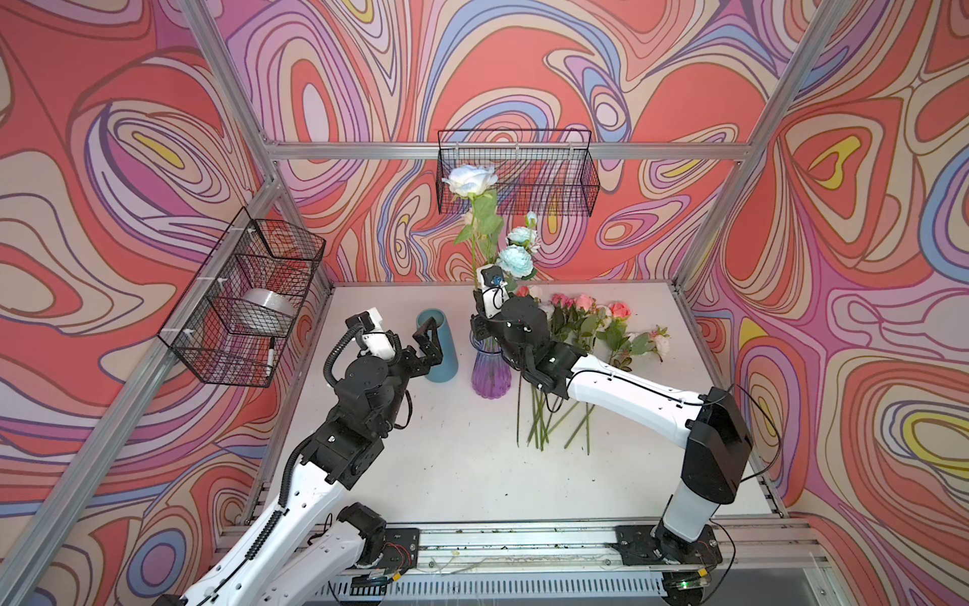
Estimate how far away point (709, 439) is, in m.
0.440
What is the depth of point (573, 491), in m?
0.830
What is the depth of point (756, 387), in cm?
93.0
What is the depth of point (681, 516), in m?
0.606
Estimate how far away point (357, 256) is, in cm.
118.8
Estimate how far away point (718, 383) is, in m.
1.059
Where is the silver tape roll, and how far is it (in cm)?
(280, 303), 74.9 cm
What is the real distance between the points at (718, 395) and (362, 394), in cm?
46.0
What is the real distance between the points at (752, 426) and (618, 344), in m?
0.385
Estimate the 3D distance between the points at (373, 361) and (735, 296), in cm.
98.0
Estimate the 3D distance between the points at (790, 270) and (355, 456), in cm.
95.3
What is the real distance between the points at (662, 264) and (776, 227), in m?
0.402
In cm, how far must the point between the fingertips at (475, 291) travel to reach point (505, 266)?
8.1
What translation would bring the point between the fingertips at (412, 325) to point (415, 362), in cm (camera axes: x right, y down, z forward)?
2.3, 5.9, -8.7
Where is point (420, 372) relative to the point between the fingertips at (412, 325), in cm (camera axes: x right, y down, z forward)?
2.9, 7.7, -7.1
